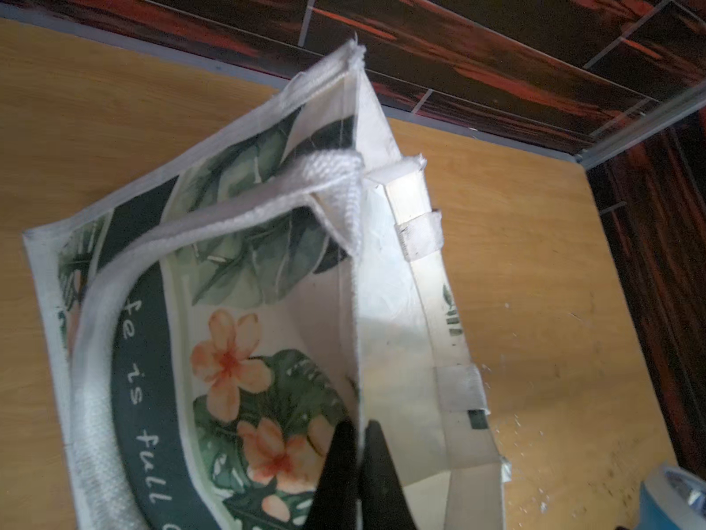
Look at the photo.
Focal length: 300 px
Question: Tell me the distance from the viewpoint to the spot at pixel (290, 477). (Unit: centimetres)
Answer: about 11.2 centimeters

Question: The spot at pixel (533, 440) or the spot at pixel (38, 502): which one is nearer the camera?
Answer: the spot at pixel (38, 502)

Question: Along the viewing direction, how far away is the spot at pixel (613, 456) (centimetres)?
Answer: about 51.7 centimeters

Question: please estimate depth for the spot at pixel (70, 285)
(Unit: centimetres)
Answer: about 24.2 centimeters

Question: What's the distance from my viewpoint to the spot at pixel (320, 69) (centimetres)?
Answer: about 12.1 centimeters

